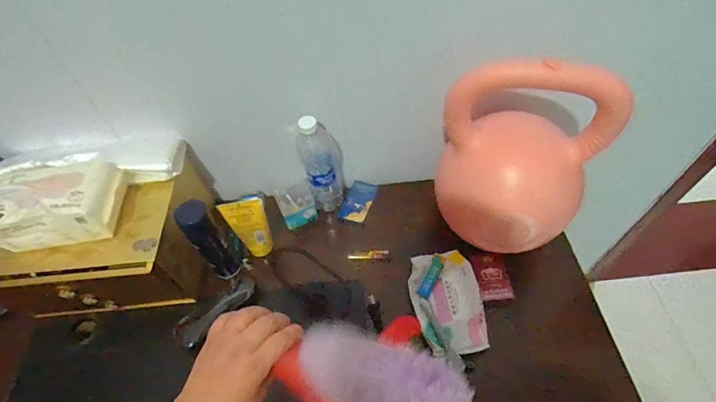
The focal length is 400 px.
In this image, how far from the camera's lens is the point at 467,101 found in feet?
1.888

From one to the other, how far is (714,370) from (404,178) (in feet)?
4.347

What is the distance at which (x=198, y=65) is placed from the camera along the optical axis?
682mm

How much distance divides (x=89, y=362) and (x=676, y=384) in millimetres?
1839

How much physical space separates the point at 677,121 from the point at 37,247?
1.334m

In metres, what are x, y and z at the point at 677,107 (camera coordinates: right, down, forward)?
(0.753, -0.221, 0.932)

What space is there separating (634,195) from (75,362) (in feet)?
4.564

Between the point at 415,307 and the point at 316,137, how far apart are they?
341 millimetres

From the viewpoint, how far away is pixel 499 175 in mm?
627

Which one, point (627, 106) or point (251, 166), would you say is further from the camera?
point (251, 166)

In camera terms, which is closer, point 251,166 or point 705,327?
point 251,166

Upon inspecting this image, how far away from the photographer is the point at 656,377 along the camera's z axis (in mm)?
1512

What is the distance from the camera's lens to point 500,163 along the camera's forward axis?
62.7 centimetres

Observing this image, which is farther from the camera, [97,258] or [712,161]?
[712,161]

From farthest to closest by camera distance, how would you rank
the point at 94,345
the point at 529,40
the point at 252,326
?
the point at 529,40
the point at 94,345
the point at 252,326

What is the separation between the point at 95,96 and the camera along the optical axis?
675 millimetres

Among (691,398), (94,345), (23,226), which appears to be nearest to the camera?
(23,226)

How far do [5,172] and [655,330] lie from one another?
2035mm

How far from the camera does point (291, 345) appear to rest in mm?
421

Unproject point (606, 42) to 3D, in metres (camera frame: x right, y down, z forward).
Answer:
(0.642, -0.409, 1.021)

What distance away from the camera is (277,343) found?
16.36 inches

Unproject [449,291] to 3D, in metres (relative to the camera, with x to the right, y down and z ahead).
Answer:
(0.155, 0.155, 0.675)

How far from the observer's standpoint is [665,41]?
0.912 meters
